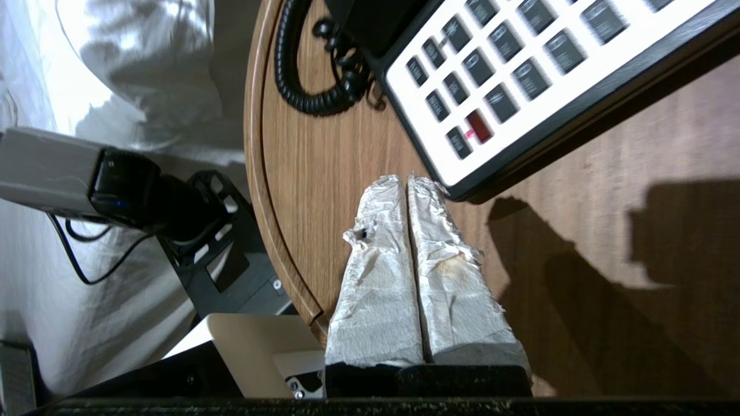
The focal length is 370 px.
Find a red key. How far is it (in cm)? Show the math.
Position in the image: (478, 126)
Opposite edges: (470, 113), (487, 139)
Span in pixels = sqrt((487 - 470)^2 + (139 - 113)^2) = 31 px
True span ≈ 1.5 cm
Distance from the camera = focal length * true span / span in pixels = 370 * 1.5 / 31 = 17.9 cm
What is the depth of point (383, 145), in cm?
24.5
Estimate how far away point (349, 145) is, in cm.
26.4
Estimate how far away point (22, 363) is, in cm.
92.6
